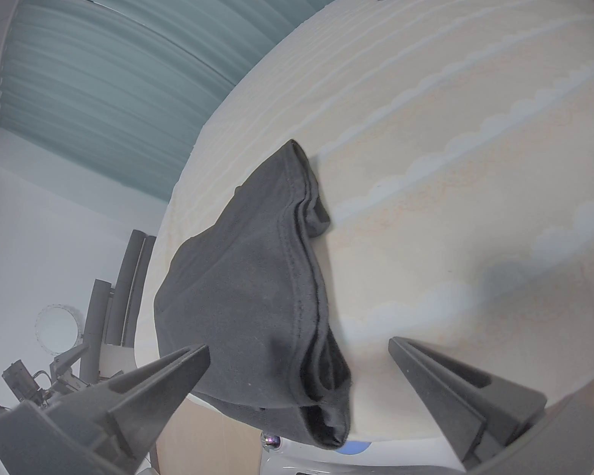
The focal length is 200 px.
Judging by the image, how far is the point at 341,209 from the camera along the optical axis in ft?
0.45

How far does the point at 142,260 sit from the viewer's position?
1.71 meters

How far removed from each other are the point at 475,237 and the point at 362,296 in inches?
2.59

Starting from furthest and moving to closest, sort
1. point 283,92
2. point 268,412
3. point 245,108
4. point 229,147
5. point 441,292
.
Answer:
1. point 245,108
2. point 229,147
3. point 283,92
4. point 268,412
5. point 441,292

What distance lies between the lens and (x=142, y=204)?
6.230ft

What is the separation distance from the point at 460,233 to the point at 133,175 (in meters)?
2.60

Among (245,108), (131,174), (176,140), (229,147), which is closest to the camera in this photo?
(229,147)

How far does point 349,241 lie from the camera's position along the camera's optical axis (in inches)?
4.78

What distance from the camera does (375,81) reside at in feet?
0.54

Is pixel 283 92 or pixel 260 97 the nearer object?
pixel 283 92

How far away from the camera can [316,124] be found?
8.00 inches

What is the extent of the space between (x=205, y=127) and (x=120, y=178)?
5.103 ft

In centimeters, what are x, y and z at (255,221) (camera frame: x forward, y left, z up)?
(17.2, 3.7, 1.4)

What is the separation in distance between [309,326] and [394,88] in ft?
0.68

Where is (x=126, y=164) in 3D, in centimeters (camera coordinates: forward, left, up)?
(158.9, 177.8, 79.1)

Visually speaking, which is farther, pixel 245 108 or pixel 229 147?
pixel 245 108

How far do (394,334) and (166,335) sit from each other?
0.29m

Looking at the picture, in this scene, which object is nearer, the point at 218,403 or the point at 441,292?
the point at 441,292

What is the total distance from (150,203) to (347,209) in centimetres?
258.4

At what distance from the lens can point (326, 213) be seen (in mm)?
138

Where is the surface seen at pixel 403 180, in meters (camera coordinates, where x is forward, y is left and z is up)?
(0.111, -0.066, 0.036)

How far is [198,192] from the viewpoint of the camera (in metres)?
0.44

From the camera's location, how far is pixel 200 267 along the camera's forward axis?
0.729 ft
